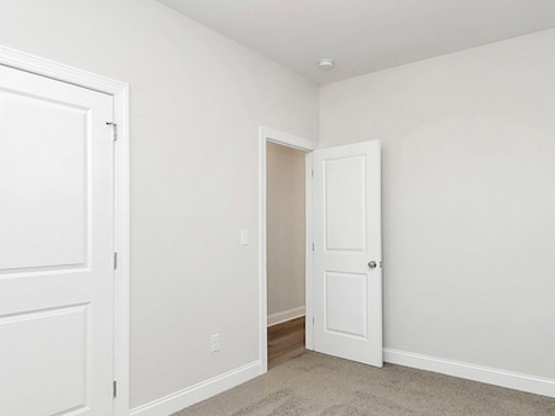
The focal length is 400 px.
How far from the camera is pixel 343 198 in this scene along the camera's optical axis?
380cm

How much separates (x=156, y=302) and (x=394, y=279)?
7.01ft

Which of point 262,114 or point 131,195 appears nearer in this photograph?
point 131,195

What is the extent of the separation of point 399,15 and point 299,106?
1.34 metres

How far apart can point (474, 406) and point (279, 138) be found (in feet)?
8.70

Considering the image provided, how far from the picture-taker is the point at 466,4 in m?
2.68

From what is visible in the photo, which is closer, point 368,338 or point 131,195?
point 131,195

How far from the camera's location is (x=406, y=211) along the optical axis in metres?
3.60

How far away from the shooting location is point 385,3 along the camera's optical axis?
2.69 meters

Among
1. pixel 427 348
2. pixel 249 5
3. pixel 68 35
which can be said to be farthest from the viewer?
pixel 427 348

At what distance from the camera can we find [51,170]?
7.24 feet

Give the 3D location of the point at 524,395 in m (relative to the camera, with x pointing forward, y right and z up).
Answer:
(2.79, 1.84, -1.40)

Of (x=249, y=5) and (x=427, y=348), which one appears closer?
(x=249, y=5)

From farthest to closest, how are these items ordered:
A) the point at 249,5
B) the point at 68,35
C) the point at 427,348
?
1. the point at 427,348
2. the point at 249,5
3. the point at 68,35

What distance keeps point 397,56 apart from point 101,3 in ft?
7.58

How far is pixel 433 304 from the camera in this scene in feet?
11.1

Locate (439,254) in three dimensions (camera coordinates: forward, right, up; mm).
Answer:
(3384, 1413, -410)

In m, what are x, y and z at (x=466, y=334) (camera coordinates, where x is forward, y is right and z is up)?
(3.19, 1.59, -1.06)

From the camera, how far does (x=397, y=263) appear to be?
11.9ft

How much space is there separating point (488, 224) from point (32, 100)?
10.5ft

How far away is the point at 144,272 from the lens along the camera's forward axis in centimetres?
258

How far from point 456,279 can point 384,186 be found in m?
1.06

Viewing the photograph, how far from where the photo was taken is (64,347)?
2.20 meters
